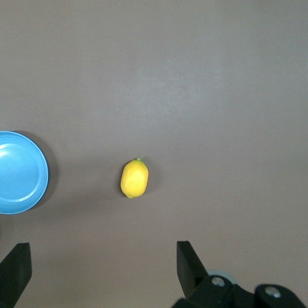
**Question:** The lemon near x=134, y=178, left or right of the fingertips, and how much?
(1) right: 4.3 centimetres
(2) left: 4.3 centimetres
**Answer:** 1

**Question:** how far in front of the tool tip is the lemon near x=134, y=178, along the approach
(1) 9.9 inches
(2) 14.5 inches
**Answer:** 2

